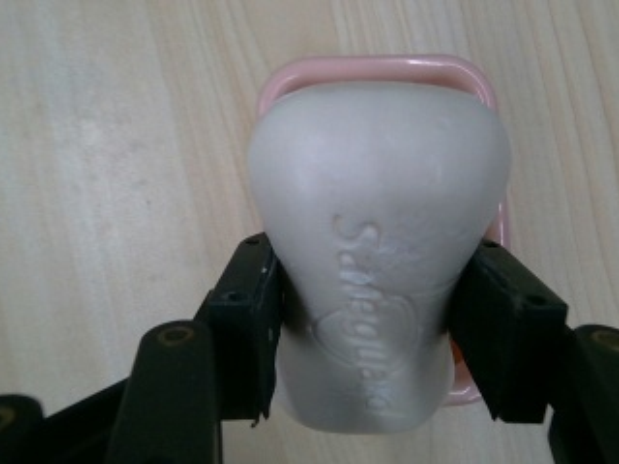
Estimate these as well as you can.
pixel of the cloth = No cloth in view.
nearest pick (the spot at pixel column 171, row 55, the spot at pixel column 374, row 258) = The spot at pixel column 374, row 258.
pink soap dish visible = Yes.
